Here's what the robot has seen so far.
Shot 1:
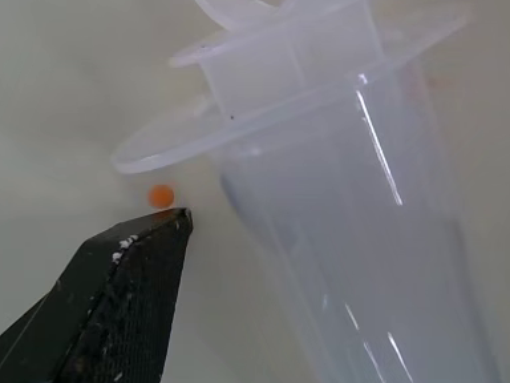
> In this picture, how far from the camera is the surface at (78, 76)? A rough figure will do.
10 cm.
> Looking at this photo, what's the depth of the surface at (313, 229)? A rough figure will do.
9 cm.
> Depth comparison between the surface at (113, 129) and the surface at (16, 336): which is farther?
The surface at (113, 129).
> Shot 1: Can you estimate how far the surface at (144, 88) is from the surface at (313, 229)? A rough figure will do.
4 cm.
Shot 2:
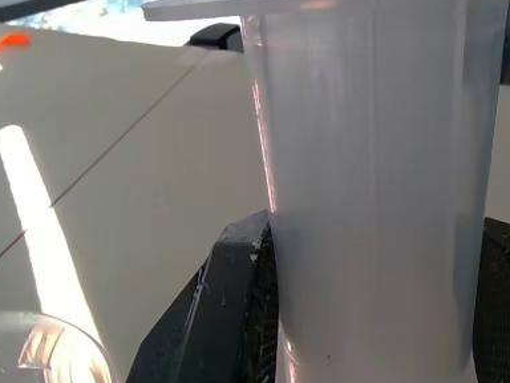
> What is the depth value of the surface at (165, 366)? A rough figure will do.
6 cm.
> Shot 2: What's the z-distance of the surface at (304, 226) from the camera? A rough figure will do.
8 cm.
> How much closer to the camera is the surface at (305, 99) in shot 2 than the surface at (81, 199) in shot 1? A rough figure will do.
3 cm.
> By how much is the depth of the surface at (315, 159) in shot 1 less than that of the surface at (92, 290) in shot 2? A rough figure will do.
22 cm.
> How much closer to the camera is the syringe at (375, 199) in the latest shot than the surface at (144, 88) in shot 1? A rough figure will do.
2 cm.
